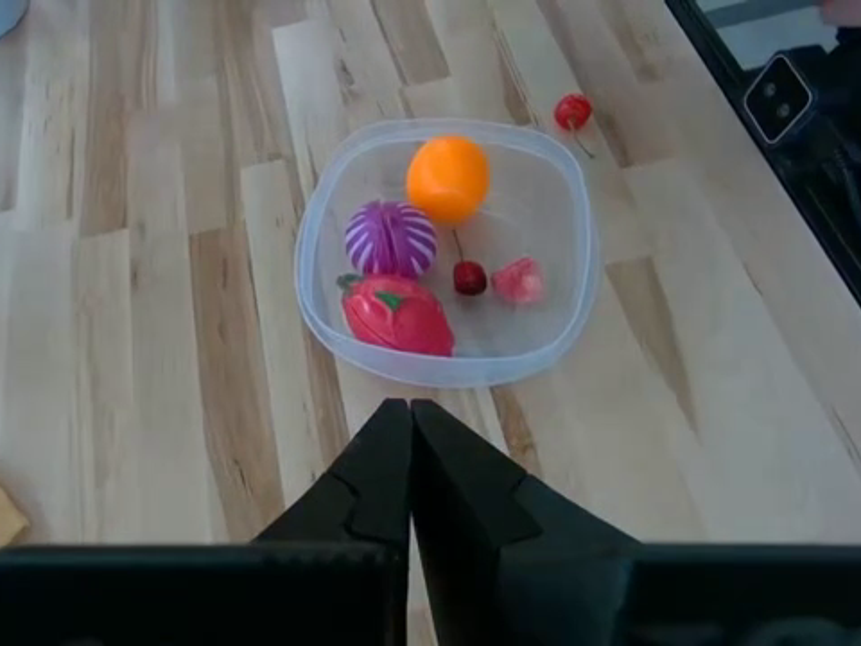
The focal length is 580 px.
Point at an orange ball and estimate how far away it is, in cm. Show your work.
Position in the image: (447, 176)
Endpoints: (447, 137), (447, 226)
Size in the image = 226 - 137 = 89 px
True size ≈ 5.6 cm
Depth = focal length × true size / size in the image = 580 × 5.6 / 89 = 36.5 cm
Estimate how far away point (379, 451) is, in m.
0.081
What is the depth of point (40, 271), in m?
0.417
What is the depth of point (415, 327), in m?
0.330
